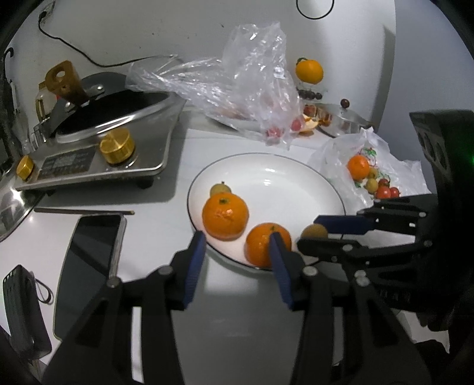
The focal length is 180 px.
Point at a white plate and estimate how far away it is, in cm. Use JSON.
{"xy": [282, 190], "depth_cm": 23.8}
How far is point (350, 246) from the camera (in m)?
0.104
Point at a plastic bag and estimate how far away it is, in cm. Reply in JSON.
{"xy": [246, 90], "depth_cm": 31.2}
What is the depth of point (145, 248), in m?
0.168
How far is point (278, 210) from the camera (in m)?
0.211
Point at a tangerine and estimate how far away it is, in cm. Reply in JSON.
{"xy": [224, 211], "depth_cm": 15.5}
